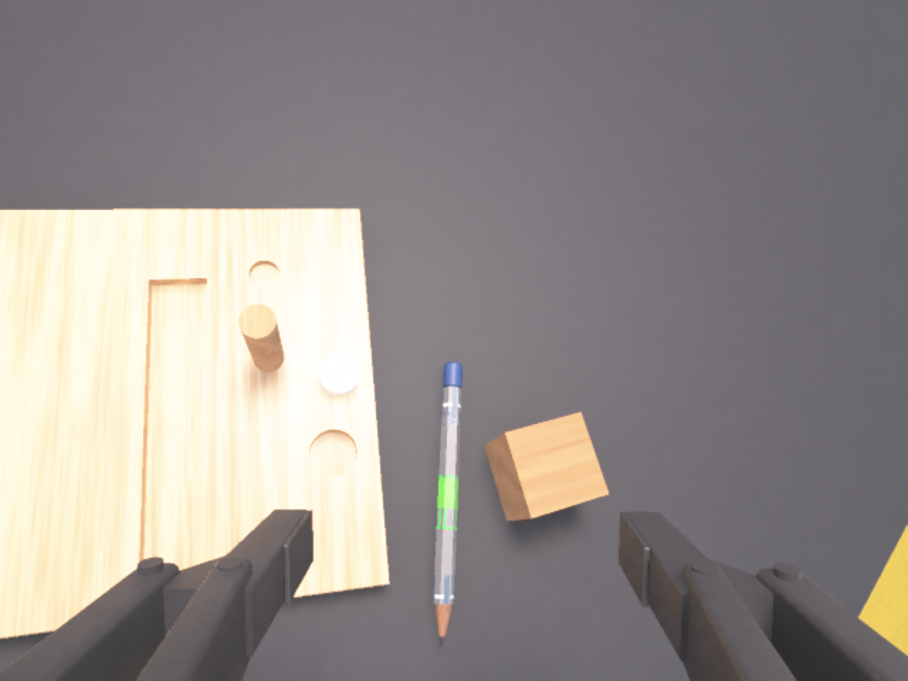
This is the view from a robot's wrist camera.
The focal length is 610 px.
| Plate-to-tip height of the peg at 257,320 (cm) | 5.0 |
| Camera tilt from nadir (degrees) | 21 |
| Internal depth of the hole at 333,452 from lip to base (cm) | 0.7 |
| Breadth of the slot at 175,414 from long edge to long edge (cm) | 2.5 |
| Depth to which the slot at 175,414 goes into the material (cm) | 0.7 |
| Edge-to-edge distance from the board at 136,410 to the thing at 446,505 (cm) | 2.1 |
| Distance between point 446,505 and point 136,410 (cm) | 14.2 |
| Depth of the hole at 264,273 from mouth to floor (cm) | 0.5 |
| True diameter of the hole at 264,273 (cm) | 1.4 |
